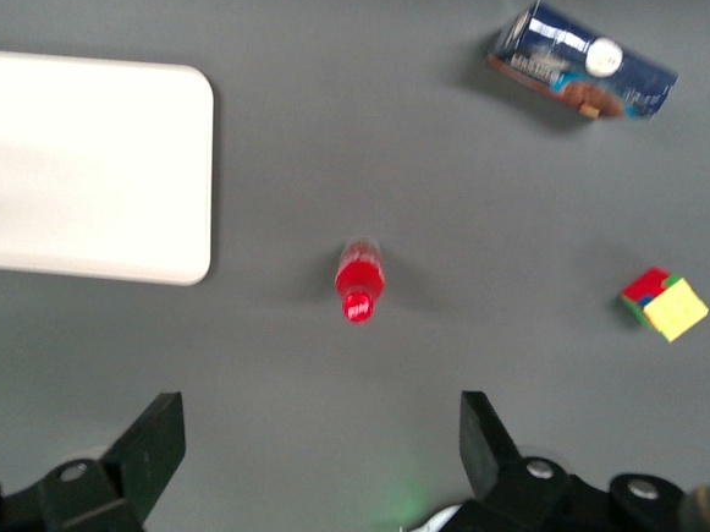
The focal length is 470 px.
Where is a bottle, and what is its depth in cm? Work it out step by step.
Position in the image: (361, 275)
Edge pixels: (336, 284), (383, 276)
Size in pixels = sqrt((383 - 336)^2 + (284 - 276)^2) = 48 px
Physical size: about 5.2 cm
Distance = focal length * physical size / size in pixels = 470 * 5.2 / 48 = 50.9 cm
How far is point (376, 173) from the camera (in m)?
0.583
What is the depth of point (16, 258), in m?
0.616
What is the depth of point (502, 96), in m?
0.559
